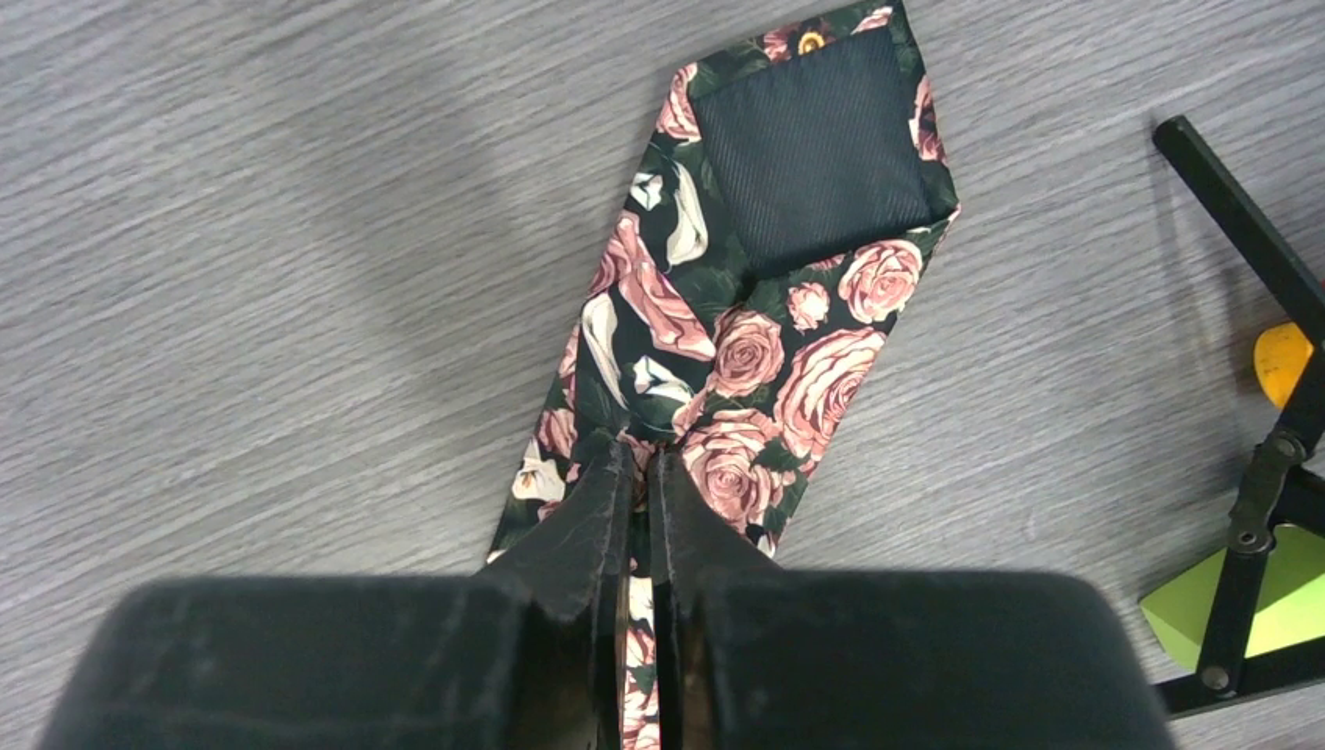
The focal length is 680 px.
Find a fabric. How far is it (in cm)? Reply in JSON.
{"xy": [788, 214], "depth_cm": 16.6}
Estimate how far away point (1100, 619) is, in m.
0.03
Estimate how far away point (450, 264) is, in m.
0.17
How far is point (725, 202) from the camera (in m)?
0.17
